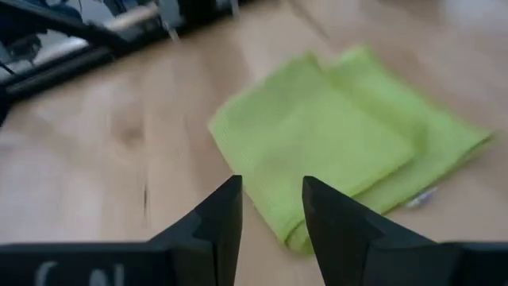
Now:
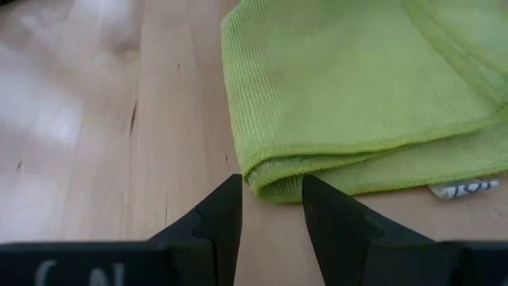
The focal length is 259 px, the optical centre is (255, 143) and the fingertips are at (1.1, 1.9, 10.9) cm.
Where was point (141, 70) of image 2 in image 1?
[146, 155]
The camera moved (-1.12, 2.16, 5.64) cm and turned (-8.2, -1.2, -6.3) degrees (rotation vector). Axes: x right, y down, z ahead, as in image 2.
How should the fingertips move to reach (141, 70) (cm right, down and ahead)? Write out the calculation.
In image 1: (146, 155)
Lens distortion: small
Corrected for the turn = (146, 155) rotated by (8.2, 1.2, 6.3) degrees = (153, 106)
Shift in y = 106 − 70 = 36 px
Pixels from centre = 106 − 143 = -37 px
Depth = (focal length × move down − pixels from centre × move ahead) / shift = (259 × 2.16 − (-37) × 5.64) / 36 = (559.44 − (-208.68)) / 36 = 768.12 / 36 = 21.3 cm
Right of the camera = (x − centre x) × depth / focal length = (141 − 255) × 21.3 / 259 = -9.4 cm
Down from the camera = (y − centre y) × depth / focal length = (70 − 143) × 21.3 / 259 = -6.0 cm
Offset = (right, down, depth) − fingertips = (-9.4, -6.0, 21.3) − (1.1, 1.9, 10.9) = (-10.5, -7.9, 10.4) cm
Is that point where the fingertips would close? no
